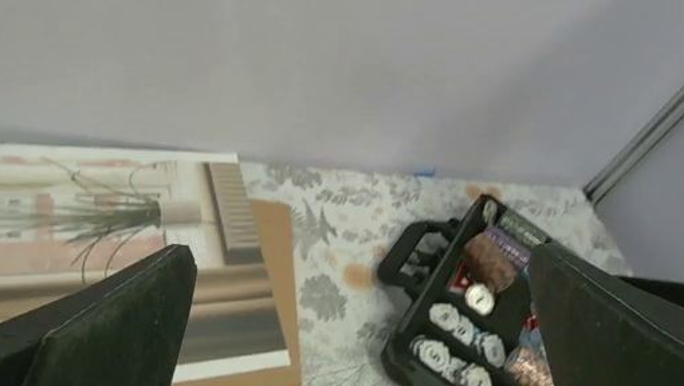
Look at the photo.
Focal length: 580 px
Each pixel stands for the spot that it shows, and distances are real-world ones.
The segment joining pixel (77, 146) and pixel (65, 260) has a length of 15.8 cm.
Going straight from pixel (400, 323) to pixel (215, 28) covers 38.0 cm.
The distance from the camera to pixel (65, 260) comes out to 59.3 cm.
